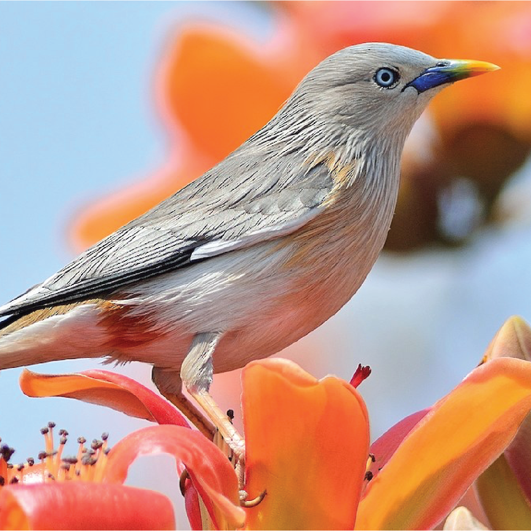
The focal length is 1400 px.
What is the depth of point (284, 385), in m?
0.303
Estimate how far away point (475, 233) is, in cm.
40.3
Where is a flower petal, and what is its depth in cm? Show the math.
Pixel: (103, 393)
Edges: (21, 375), (187, 423)
Apparent size = sqrt((187 - 21)^2 + (423 - 375)^2) = 173 px
Physical size ≈ 4.4 cm
Distance from the camera = focal length * physical size / apparent size = 1400 * 4.4 / 173 = 35.6 cm
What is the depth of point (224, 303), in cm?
39.4
